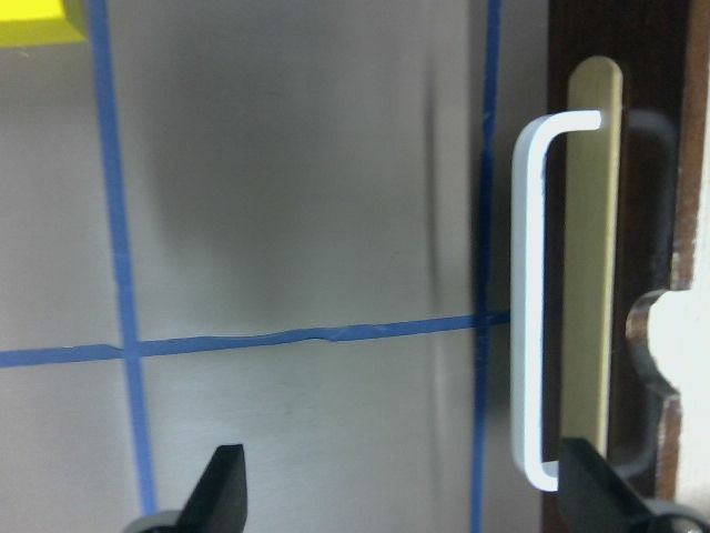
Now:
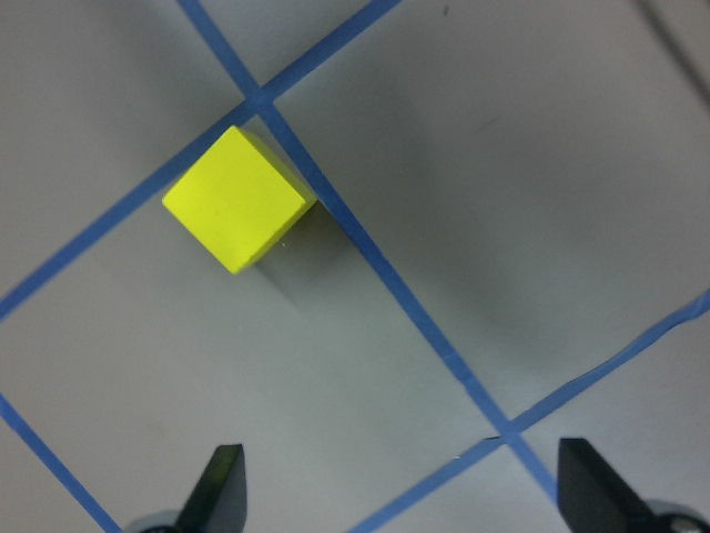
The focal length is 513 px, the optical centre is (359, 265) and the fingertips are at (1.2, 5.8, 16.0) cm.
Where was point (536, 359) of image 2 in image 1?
[195, 304]
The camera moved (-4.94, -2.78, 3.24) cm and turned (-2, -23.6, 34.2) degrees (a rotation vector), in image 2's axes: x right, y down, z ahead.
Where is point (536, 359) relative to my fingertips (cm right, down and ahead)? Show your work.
Same point in image 1: (195, 304)
Lens distortion: small
Without the rotation = (195, 304) rotated by (2, 23.6, -34.2) degrees = (443, 307)
Shift in x = 443 - 536 = -93 px
Pixels from centre = 443 - 359 = 84 px
Depth = (focal length * move right - pixels from centre * move ahead) / shift = (513 * (-4.94) - 84 * 3.24) / (-93) = (-2534.22 - 272.16) / (-93) = -2806.38 / (-93) = 30.2 cm
Right of the camera = (x - centre x) * depth / focal length = (536 - 359) * 30.2 / 513 = 10.4 cm
Down from the camera = (y - centre y) * depth / focal length = (359 - 265) * 30.2 / 513 = 5.5 cm
From the fingertips = (right, down, depth) - fingertips = (10.4, 5.5, 30.2) - (1.2, 5.8, 16.0) = (9.2, -0.3, 14.2) cm
Would closing now pinch that exact spot? no
